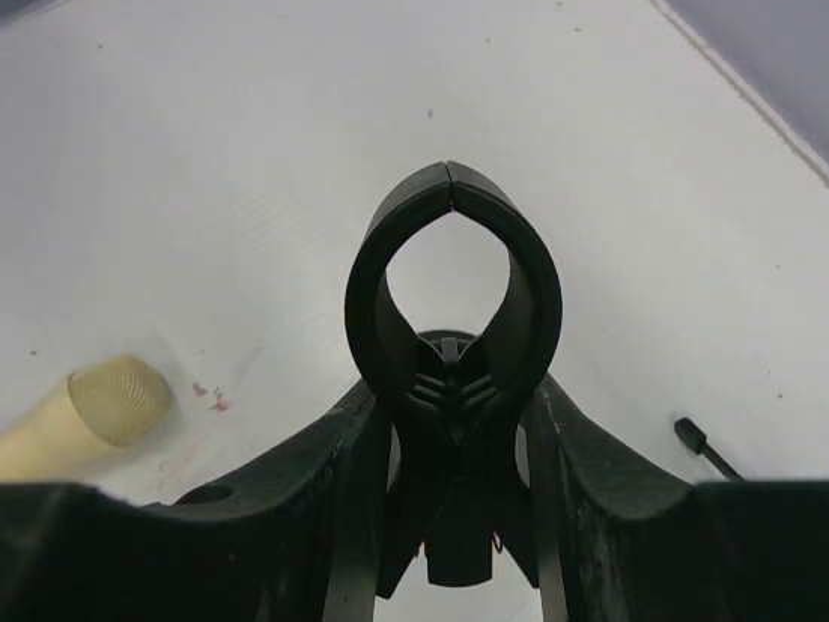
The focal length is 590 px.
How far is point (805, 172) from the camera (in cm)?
42.6
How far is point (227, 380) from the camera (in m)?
0.352
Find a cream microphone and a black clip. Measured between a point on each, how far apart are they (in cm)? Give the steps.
Cream microphone: at (109, 402), depth ~ 30.3 cm
Black clip: at (456, 390), depth ~ 13.1 cm
Gap across the image ~ 19.2 cm
Depth gap = 30.3 - 13.1 = 17.2 cm
Straight-line distance = sqrt(gap across the image**2 + depth gap**2) = sqrt(19.2**2 + 17.2**2) = 25.8 cm
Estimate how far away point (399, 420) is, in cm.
12.1
